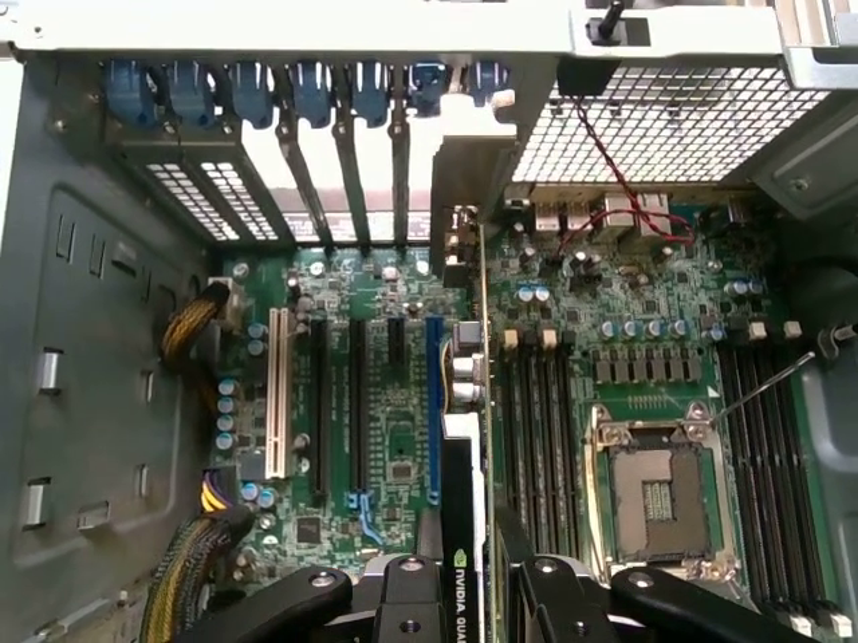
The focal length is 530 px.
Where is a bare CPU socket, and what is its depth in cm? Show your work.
Position in the image: (656, 494)
Edges: (656, 448), (664, 562)
Apparent size = √((664 - 656)² + (562 - 448)²) = 114 px
Physical size ≈ 5.7 cm
Distance from the camera = focal length · physical size / apparent size = 530 · 5.7 / 114 = 26.5 cm
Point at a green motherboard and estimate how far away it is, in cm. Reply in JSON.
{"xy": [389, 442], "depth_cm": 27.6}
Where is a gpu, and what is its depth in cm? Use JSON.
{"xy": [463, 515], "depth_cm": 12.1}
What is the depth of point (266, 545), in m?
0.263
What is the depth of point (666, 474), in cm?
27.8
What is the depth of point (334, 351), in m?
0.284
